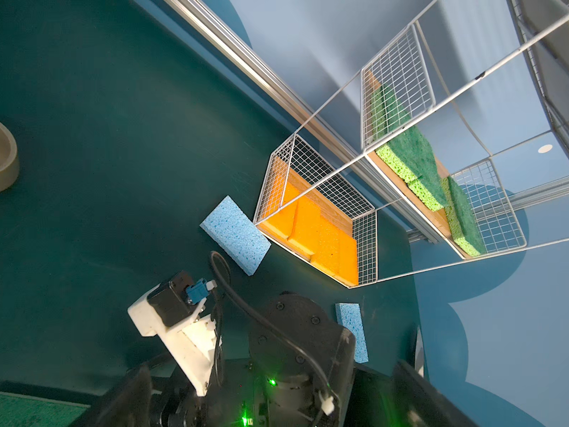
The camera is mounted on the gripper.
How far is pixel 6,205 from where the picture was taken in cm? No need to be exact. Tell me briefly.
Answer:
Pixel 6,205 appears at a camera distance of 24 cm.
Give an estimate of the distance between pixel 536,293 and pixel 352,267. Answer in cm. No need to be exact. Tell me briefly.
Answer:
The vector from pixel 536,293 to pixel 352,267 has a length of 53 cm.
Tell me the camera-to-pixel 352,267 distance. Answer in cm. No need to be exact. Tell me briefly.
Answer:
The camera is separated from pixel 352,267 by 55 cm.
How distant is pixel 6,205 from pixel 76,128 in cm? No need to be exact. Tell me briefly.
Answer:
The distance from pixel 76,128 to pixel 6,205 is 12 cm.
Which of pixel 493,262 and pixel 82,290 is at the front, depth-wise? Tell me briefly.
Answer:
Checking pixel 493,262 against pixel 82,290, the one with less depth is pixel 82,290.
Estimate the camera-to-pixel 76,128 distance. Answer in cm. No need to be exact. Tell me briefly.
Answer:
Relative to the camera, pixel 76,128 sits at a depth of 30 cm.
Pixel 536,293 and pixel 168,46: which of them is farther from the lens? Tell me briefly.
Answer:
For pixel 536,293 versus pixel 168,46, the deeper object is pixel 536,293.
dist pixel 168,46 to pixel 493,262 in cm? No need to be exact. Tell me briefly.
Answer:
The straight-line distance between pixel 168,46 and pixel 493,262 is 98 cm.
